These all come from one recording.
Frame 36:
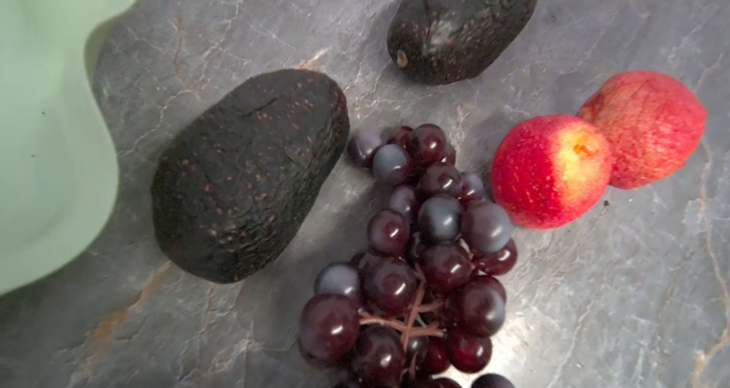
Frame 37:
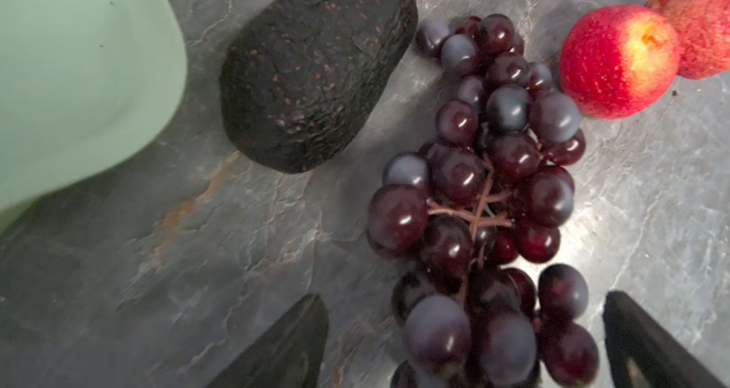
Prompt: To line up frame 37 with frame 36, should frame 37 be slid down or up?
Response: Down

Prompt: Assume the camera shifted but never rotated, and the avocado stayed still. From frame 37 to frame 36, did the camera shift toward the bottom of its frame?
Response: No

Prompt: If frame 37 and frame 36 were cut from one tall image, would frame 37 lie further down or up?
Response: Down

